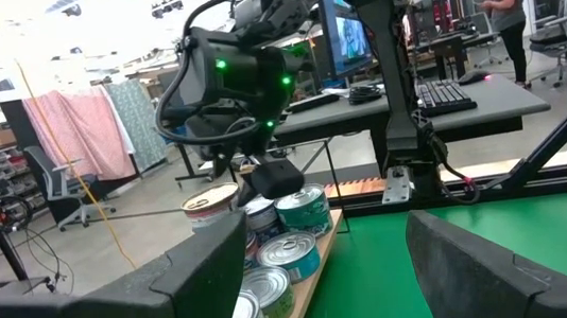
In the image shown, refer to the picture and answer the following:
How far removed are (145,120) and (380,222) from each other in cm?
584.2

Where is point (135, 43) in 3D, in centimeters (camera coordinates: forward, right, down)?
(534.4, -225.7, -175.9)

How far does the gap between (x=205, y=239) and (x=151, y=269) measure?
0.059ft

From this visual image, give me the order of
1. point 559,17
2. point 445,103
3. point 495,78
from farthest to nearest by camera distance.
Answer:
point 559,17
point 495,78
point 445,103

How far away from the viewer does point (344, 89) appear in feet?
4.130

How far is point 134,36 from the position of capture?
531.7cm

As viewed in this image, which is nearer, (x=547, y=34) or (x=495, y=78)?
(x=495, y=78)

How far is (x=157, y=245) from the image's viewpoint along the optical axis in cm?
312.4

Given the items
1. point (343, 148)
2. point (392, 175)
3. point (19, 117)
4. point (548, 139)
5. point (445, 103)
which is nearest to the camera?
point (548, 139)

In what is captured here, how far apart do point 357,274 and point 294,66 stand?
0.312m

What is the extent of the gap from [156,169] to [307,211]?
20.166ft

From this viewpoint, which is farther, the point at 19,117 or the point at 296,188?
the point at 19,117

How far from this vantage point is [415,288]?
435 mm

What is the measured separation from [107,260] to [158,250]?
0.531m

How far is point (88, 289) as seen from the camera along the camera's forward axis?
267.6 cm

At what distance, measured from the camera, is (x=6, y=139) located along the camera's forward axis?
188.34 inches

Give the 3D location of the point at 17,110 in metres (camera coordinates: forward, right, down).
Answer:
(4.505, -3.399, -0.617)

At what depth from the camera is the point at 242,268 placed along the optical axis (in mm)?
96

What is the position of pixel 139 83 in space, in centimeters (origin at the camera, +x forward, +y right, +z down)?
(578.7, -237.4, -125.5)

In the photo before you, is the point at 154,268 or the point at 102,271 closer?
the point at 154,268

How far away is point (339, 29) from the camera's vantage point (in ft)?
3.420

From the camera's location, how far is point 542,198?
0.534m

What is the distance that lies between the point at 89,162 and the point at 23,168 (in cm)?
77.9
